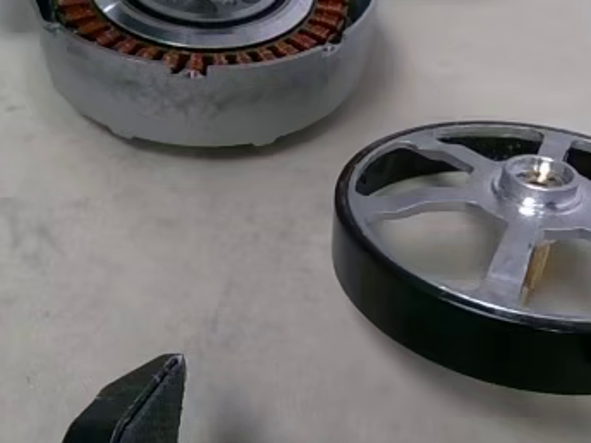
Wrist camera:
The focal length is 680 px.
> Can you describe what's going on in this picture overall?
Two round mechanical parts rest on a pale, slightly smudged surface. One at the top left is a grey housing with a ring of coils inside, and the other, on the right, is a spoked wheel with a black outer rim. A dark gripper tip pokes in at the lower left.
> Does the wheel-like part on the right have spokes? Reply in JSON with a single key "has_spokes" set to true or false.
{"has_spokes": true}
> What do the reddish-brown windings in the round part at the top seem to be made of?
They seem to be made of copper wire.
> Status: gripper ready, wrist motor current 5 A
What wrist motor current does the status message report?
The reported wrist motor current is 5 A.
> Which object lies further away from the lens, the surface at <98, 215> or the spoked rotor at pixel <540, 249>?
the surface at <98, 215>
